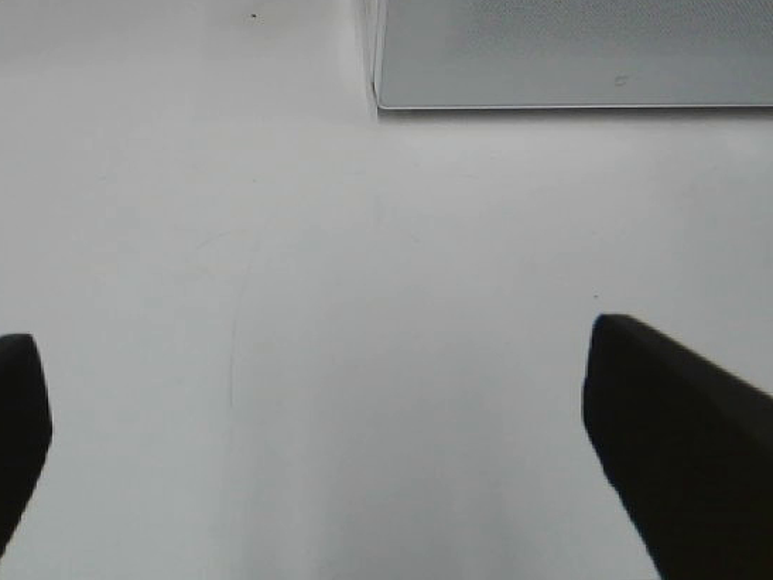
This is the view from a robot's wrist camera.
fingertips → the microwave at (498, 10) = 40.3 cm
